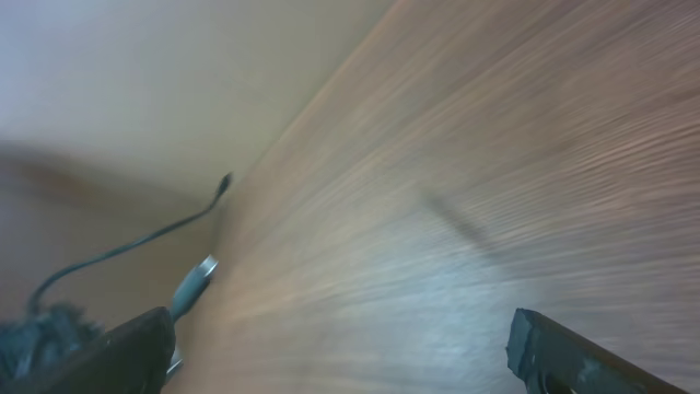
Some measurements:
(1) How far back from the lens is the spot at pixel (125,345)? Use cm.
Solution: Roughly 7.4 cm from the viewpoint.
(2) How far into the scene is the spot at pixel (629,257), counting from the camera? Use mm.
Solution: It's roughly 164 mm from the lens.
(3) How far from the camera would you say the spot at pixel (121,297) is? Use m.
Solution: The camera is 0.907 m from the spot at pixel (121,297).
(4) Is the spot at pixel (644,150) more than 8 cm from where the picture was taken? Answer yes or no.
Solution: yes
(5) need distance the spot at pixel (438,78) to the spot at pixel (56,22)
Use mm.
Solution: Estimated: 632 mm.
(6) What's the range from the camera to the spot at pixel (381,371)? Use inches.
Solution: Its depth is about 11.0 in.
